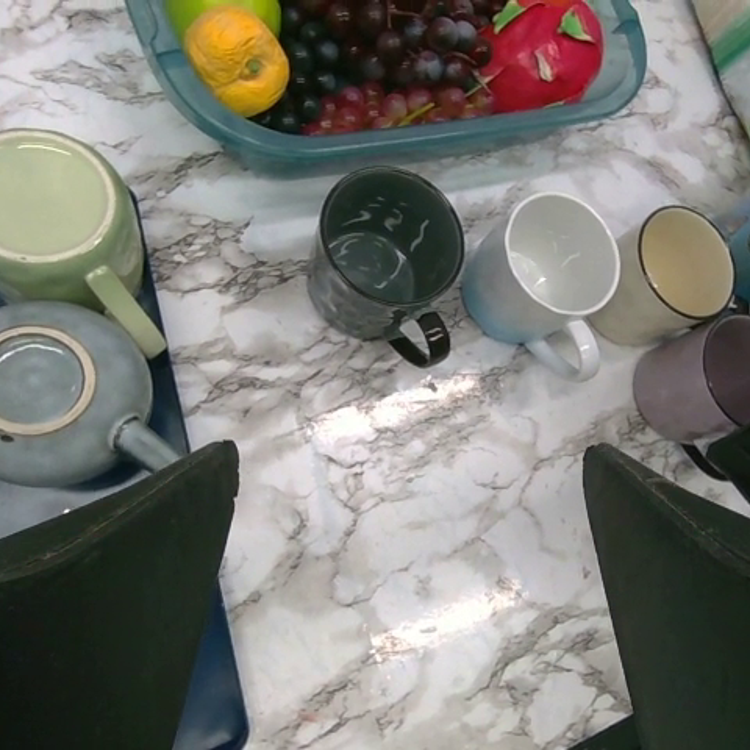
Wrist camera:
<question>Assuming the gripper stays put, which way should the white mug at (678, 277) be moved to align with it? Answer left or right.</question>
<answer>Left</answer>
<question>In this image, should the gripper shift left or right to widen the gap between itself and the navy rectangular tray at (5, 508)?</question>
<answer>Right</answer>
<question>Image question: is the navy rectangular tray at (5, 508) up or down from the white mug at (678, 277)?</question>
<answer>Down</answer>
